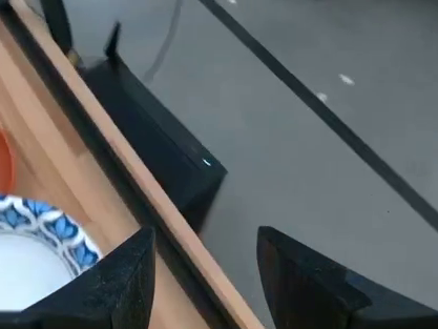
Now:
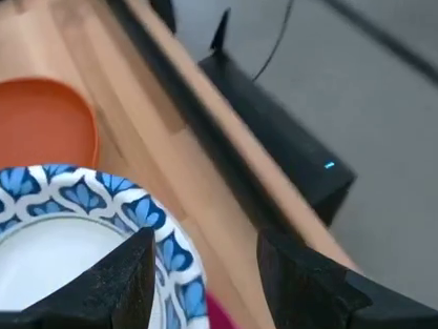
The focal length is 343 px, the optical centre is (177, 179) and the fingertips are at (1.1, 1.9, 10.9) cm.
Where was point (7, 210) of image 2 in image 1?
out of view
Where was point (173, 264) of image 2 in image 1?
[85, 261]
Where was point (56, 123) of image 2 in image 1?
out of view
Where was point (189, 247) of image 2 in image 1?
[95, 248]
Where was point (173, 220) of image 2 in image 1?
[82, 228]
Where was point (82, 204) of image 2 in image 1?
[10, 222]
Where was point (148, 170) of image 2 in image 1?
[57, 187]
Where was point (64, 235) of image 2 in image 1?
out of view
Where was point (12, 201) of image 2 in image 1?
out of view
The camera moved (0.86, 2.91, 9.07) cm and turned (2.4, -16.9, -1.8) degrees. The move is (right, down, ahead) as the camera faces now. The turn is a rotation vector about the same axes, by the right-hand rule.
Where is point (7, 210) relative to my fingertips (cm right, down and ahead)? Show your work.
Match in image 1: out of view, so can't triangulate
Depth: about 21.3 cm
Right of the camera = (x - centre x) * depth / focal length = (7 - 177) * 21.3 / 343 = -10.6 cm
Down from the camera = (y - centre y) * depth / focal length = (210 - 179) * 21.3 / 343 = 1.9 cm
Offset = (right, down, depth) - fingertips = (-10.6, 1.9, 21.3) - (1.1, 1.9, 10.9) = (-11.7, 0.0, 10.4) cm
Would the fingertips close on that exact spot? no
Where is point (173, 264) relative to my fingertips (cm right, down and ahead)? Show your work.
Match in image 1: (85, 261)
Lens distortion: small
With the camera's turn undone = (85, 261) rotated by (-2.4, 16.9, 1.8) degrees = (185, 272)
Shift in x = 185 - 173 = 12 px
Pixels from centre = 185 - 177 = 8 px
Depth = (focal length * move right - pixels from centre * move ahead) / shift = (343 * 0.86 - 8 * 9.07) / 12 = (294.98 - 72.56) / 12 = 222.42 / 12 = 18.5 cm
Right of the camera = (x - centre x) * depth / focal length = (173 - 177) * 18.5 / 343 = -0.2 cm
Down from the camera = (y - centre y) * depth / focal length = (264 - 179) * 18.5 / 343 = 4.6 cm
Offset = (right, down, depth) - fingertips = (-0.2, 4.6, 18.5) - (1.1, 1.9, 10.9) = (-1.3, 2.7, 7.6) cm
Would the fingertips close on that exact spot? no
